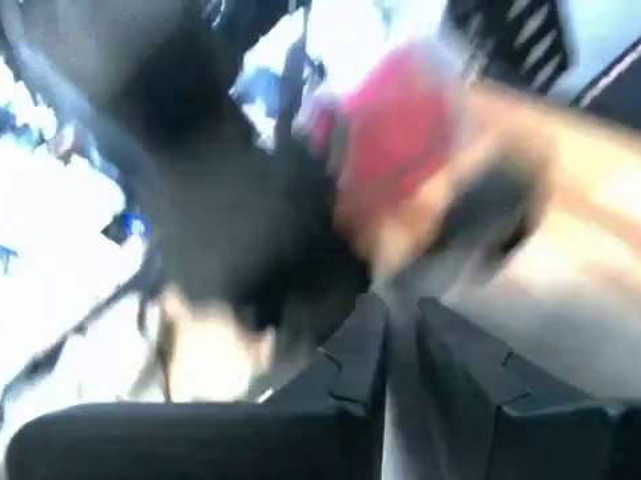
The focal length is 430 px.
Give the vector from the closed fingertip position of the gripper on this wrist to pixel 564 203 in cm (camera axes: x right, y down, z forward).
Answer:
(17.1, -4.9, 21.4)

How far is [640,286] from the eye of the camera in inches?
10.09

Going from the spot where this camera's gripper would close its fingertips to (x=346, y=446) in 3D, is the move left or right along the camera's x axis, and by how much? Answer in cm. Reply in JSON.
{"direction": "left", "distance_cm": 1.8}

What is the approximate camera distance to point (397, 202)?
0.430 meters

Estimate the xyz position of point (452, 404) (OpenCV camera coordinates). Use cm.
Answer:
(2.4, 3.0, 7.6)

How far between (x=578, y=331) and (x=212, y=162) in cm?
24.3

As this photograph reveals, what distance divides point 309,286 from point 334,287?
0.035 feet

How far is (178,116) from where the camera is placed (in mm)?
170

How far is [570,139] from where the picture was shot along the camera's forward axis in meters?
0.352

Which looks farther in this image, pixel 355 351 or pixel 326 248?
pixel 326 248

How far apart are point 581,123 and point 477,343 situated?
36.6cm

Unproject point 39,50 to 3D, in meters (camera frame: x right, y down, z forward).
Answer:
(-0.096, -0.065, 0.157)

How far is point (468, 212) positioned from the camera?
0.156 metres

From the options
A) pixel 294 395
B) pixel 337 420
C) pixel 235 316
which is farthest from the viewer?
pixel 235 316

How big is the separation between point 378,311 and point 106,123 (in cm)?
12.0

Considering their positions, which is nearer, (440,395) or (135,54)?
(440,395)

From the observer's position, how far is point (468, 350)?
73 mm

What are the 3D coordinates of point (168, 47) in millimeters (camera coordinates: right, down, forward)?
(-54, -69, 161)

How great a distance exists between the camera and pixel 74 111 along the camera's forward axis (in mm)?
157

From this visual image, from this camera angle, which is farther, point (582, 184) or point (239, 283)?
point (582, 184)

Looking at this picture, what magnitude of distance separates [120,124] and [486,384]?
14.7 centimetres

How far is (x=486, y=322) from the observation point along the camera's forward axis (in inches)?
11.99

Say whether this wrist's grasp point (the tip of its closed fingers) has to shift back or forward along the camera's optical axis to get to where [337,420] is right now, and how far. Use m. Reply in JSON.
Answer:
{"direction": "back", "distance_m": 0.073}

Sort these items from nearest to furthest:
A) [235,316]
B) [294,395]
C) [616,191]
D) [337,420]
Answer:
1. [337,420]
2. [294,395]
3. [235,316]
4. [616,191]

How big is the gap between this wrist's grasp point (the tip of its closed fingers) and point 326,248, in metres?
0.085

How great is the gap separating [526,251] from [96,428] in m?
0.332

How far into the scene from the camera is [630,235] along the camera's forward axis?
10.93 inches
